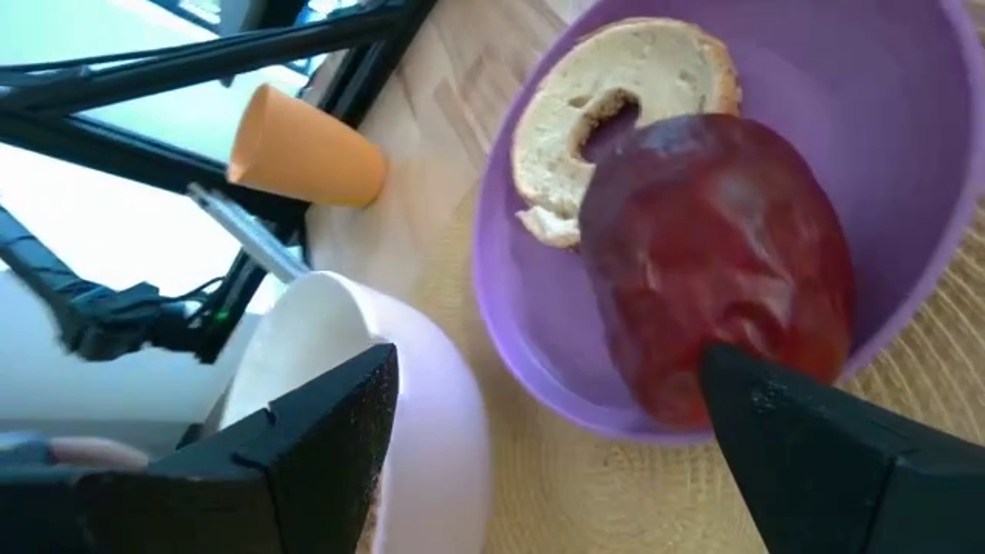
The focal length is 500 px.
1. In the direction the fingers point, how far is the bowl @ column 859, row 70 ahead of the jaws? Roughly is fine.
7cm
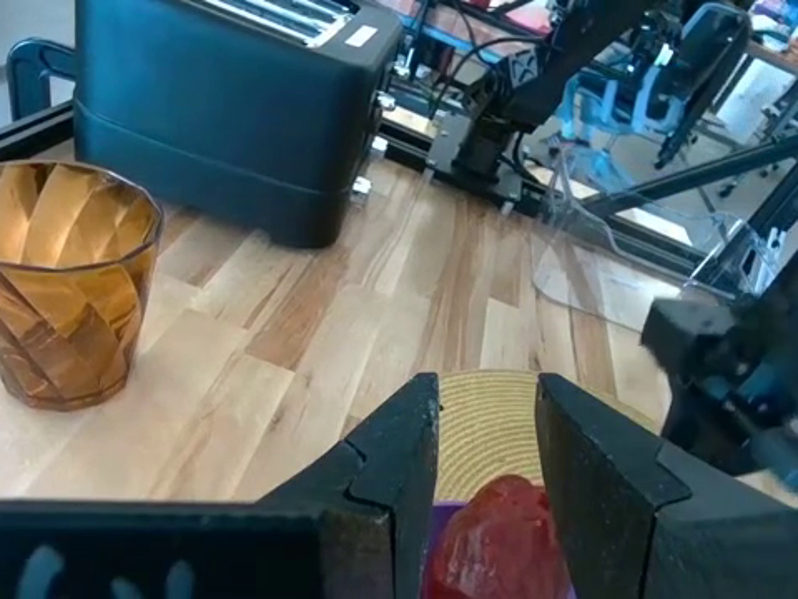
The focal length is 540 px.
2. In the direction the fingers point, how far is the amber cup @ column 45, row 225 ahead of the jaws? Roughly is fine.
19cm
